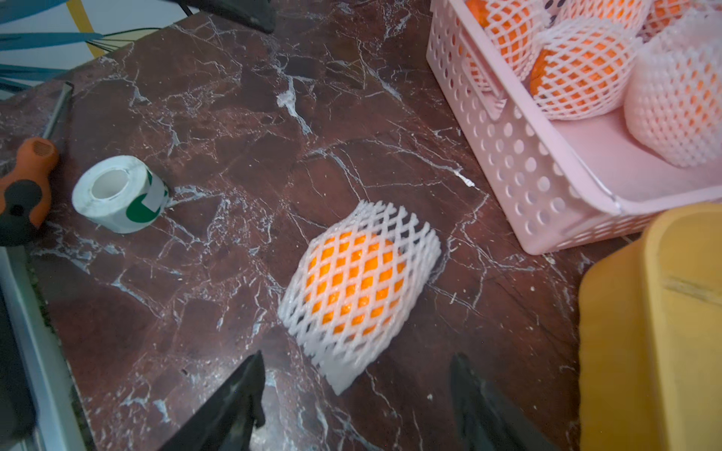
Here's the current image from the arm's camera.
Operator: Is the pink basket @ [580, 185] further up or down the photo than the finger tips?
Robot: In the photo, the pink basket @ [580, 185] appears further up.
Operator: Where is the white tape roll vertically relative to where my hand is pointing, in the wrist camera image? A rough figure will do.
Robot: 19 mm up.
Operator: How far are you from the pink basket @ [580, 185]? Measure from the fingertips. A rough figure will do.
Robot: Something like 130 mm.
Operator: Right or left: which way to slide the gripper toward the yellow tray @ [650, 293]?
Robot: Right, I think.
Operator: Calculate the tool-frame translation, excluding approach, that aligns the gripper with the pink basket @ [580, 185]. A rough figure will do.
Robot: To center the pink basket @ [580, 185] on the tool axis, the gripper moves 108 mm to the right and 48 mm up.
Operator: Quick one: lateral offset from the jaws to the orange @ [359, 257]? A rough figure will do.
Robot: 2 mm to the right, approximately.
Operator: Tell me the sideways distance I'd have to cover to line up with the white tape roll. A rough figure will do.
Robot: Roughly 188 mm to the left for the white tape roll.
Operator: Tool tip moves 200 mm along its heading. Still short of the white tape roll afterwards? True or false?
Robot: false
